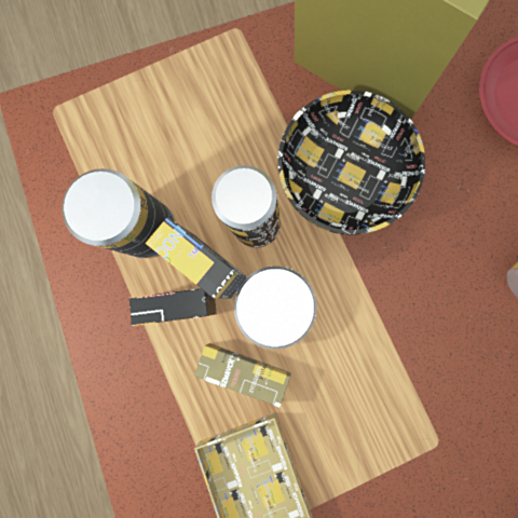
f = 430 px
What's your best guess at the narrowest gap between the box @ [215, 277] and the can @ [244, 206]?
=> Around 2.5 centimeters
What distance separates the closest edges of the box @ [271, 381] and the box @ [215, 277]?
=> Around 5.3 centimeters
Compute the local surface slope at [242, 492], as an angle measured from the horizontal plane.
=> Around 0°
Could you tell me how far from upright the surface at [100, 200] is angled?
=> Around 90°
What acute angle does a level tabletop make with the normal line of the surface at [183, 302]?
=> Around 90°
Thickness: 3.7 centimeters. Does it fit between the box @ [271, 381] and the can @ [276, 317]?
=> No
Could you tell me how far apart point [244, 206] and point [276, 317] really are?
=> Around 13.8 centimeters
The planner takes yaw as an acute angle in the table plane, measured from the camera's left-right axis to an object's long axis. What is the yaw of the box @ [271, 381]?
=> Around 20°
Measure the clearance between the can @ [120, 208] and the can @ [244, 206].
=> Around 6.2 centimeters
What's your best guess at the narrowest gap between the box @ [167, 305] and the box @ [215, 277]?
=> Around 0.4 centimeters
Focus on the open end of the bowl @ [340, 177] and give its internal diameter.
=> Around 14.3 centimeters
